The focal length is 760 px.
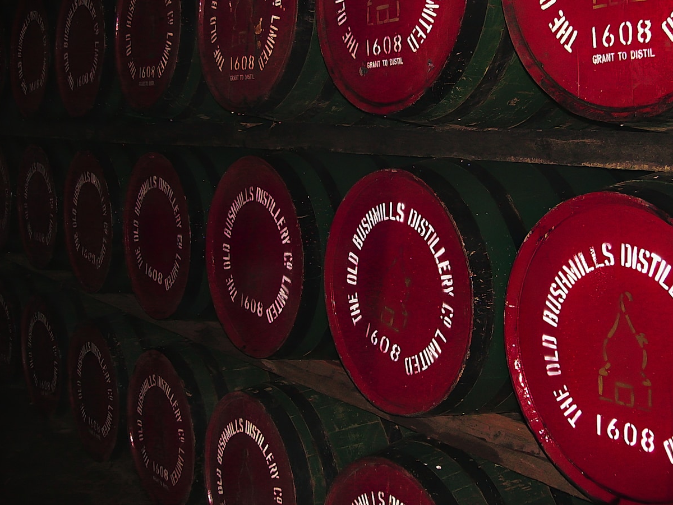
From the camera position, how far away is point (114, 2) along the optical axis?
374cm

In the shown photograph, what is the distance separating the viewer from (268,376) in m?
3.48

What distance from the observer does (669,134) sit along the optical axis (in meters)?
1.52

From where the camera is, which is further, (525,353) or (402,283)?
(402,283)

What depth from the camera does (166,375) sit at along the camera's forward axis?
3.65 m

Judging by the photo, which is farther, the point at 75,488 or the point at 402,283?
the point at 75,488

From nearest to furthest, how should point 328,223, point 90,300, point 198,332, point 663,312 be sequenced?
point 663,312 → point 328,223 → point 198,332 → point 90,300

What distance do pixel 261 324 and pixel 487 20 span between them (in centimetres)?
148

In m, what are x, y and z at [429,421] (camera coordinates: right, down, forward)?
(0.28, 0.51, 2.28)

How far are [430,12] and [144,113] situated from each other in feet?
6.36

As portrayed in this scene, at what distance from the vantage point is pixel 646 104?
132 cm

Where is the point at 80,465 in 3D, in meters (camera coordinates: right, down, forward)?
(-1.55, 1.29, 4.65)

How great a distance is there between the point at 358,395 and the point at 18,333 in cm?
414

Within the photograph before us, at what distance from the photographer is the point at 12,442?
5.06m

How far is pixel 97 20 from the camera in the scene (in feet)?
12.8

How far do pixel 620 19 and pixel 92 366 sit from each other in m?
3.83

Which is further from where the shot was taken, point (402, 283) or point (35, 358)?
point (35, 358)

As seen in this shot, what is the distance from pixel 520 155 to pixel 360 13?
59 centimetres

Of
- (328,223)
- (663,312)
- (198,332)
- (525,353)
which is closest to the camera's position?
(663,312)

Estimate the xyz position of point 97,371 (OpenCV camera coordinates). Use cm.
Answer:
(-138, 69, 443)

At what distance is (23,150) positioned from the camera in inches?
219

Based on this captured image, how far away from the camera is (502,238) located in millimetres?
1834

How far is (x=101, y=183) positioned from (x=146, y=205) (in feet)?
1.94
